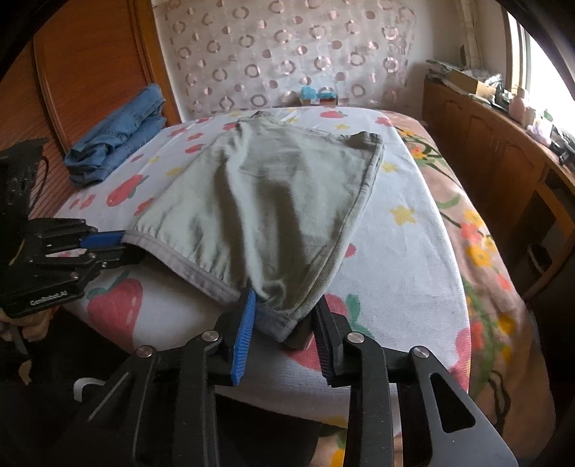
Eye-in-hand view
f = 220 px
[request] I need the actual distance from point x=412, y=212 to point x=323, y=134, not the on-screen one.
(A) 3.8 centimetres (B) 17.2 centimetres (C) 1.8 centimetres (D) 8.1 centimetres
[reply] B
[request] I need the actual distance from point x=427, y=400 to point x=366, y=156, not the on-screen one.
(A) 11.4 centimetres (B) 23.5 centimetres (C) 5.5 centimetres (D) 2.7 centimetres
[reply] B
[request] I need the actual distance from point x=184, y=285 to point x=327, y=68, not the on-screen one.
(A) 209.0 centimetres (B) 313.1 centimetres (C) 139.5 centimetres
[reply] A
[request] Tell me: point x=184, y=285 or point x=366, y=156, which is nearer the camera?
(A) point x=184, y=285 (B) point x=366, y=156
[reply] A
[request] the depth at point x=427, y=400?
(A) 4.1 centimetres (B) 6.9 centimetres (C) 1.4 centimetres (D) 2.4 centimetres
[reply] A
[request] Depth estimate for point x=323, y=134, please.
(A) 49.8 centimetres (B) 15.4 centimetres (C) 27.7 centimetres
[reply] C
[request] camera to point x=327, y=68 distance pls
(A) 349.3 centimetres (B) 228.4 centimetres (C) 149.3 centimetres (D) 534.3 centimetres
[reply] C
